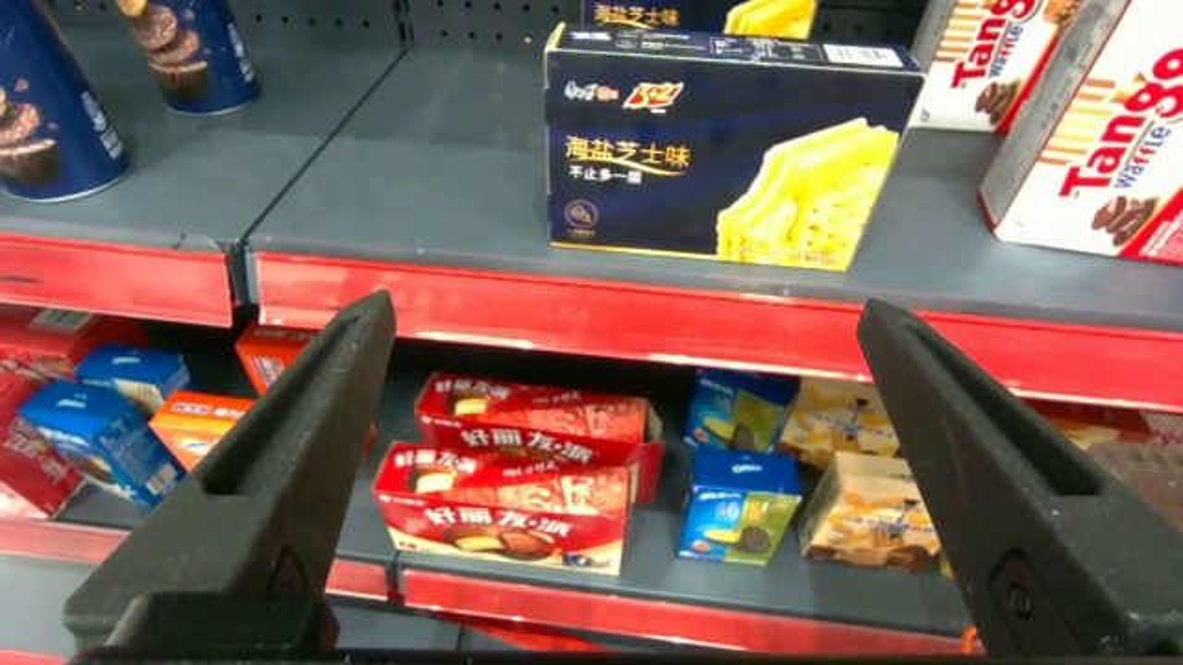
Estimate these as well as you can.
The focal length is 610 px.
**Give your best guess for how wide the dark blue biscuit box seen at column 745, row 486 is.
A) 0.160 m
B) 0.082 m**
B) 0.082 m

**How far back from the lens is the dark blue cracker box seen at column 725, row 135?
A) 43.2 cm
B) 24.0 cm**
B) 24.0 cm

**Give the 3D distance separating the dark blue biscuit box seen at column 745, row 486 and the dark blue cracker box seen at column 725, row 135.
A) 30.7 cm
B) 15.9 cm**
A) 30.7 cm

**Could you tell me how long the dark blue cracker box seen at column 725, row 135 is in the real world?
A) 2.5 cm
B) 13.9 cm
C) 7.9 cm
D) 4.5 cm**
B) 13.9 cm

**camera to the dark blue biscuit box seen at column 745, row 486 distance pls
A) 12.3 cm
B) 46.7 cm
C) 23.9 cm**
B) 46.7 cm

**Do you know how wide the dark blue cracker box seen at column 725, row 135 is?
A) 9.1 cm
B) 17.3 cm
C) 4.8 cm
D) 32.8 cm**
A) 9.1 cm

